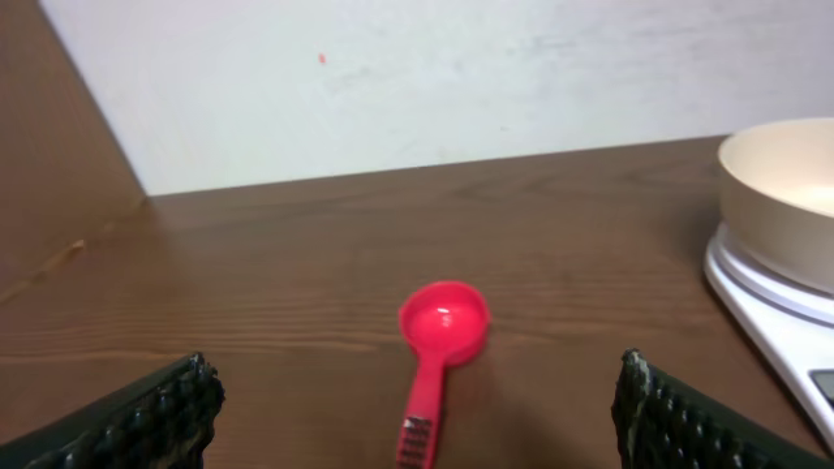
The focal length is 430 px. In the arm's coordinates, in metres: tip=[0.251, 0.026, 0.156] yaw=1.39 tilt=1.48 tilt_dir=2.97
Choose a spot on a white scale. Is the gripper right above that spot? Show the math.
White scale: at (783, 312)
Where the gripper would land: below the picture
Error right in the picture ≈ 0.218 m
Error up in the picture ≈ 0.146 m
Picture right, in the arm's axes = (cos(yaw), sin(yaw)) = (cos(1.39), sin(1.39)) = (0.180, 0.984)
Picture up, in the arm's axes = (-sin(yaw), cos(yaw)) = (-0.984, 0.180)
Move = error right * picture right + error up * picture up = 0.218 * (0.180, 0.984) + 0.146 * (-0.984, 0.180) = (-0.104, 0.241) m
Target = tip + move = (0.251, 0.026) + (-0.104, 0.241) = (0.147, 0.267) m
Length of the move = sqrt((-0.104)^2 + 0.241^2) = 0.262 m
Lined up (within 0.02 m)? 0.262 >= 0.02, so no
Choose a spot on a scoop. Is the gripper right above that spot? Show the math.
Scoop: at (445, 313)
Where the gripper would land: below the picture
Error right in the picture ≈ -0.003 m
Error up in the picture ≈ 0.191 m
Picture right, in the arm's axes = (cos(yaw), sin(yaw)) = (cos(1.39), sin(1.39)) = (0.180, 0.984)
Picture up, in the arm's axes = (-sin(yaw), cos(yaw)) = (-0.984, 0.180)
Move = error right * picture right + error up * picture up = -0.003 * (0.180, 0.984) + 0.191 * (-0.984, 0.180) = (-0.188, 0.031) m
Target = tip + move = (0.251, 0.026) + (-0.188, 0.031) = (0.063, 0.057) m
Length of the move = sqrt((-0.188)^2 + 0.031^2) = 0.191 m
Lined up (within 0.02 m)? 0.191 >= 0.02, so no
